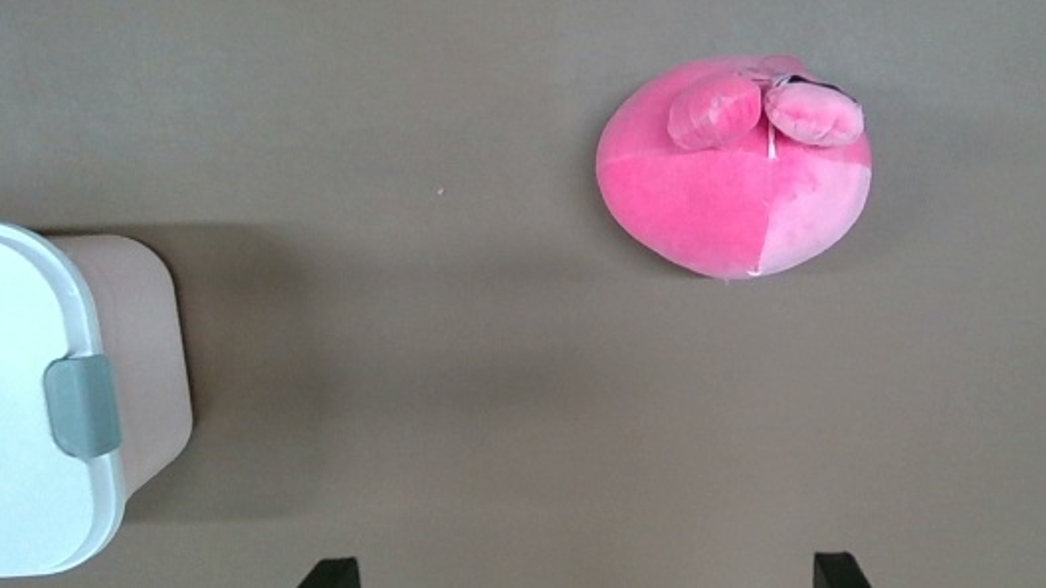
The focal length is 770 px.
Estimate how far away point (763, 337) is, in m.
0.624
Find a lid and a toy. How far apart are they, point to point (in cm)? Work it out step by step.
Lid: at (64, 493), depth ≈ 49.3 cm
Toy: at (733, 167), depth ≈ 45.0 cm
Gap in the image plane ≈ 47.5 cm
Depth gap = 49.3 − 45.0 = 4.3 cm
Straight-line distance = √(gap in the image plane² + depth gap²) = √(47.5² + 4.3²) = 47.7 cm
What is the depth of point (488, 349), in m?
0.629
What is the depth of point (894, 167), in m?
0.597
